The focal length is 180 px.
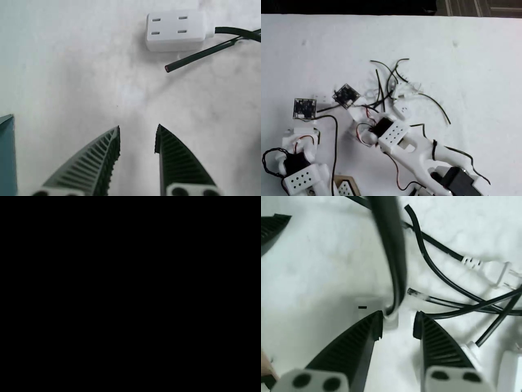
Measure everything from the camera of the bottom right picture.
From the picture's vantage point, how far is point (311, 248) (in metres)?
0.166

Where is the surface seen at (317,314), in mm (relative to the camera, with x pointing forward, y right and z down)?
(164, -70, 18)

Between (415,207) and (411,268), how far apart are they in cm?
5.6

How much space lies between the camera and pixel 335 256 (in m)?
0.166

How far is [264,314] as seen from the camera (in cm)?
16.4

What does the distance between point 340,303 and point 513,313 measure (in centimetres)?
15.3

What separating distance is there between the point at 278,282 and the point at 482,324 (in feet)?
0.611

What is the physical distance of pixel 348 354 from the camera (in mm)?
91

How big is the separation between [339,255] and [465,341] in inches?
5.39

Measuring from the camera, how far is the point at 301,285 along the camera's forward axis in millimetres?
165

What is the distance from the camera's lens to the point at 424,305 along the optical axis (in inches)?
6.53

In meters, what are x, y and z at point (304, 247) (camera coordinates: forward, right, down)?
(0.166, -0.082, -0.042)

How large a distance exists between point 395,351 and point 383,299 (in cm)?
4.8

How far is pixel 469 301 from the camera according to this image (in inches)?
6.55

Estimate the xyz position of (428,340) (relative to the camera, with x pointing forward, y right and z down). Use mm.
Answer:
(103, 18, 26)

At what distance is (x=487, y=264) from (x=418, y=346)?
0.311 ft

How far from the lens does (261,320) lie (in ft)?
0.537

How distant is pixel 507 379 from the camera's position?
146 millimetres
